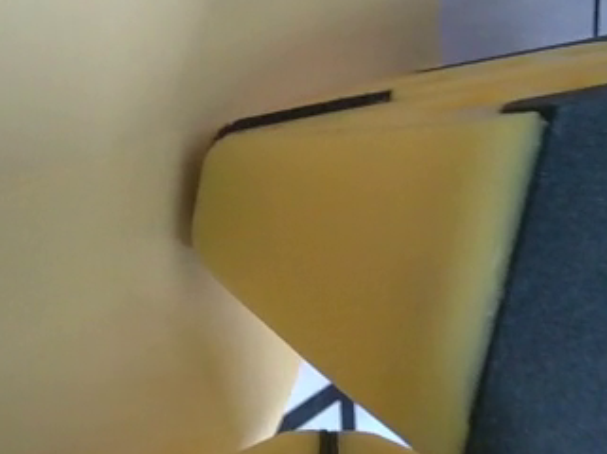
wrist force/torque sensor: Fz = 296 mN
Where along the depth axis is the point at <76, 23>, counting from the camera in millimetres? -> 76
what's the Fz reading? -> 296 mN
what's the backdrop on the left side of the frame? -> It's a smooth, plain, pale tan surface seen very close up.
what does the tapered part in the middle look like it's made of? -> Plastic or rubber, by the look
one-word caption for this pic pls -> Closeup
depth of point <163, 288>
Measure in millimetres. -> 91
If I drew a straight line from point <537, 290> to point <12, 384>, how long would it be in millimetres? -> 53
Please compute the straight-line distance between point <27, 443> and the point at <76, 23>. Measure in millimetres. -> 44
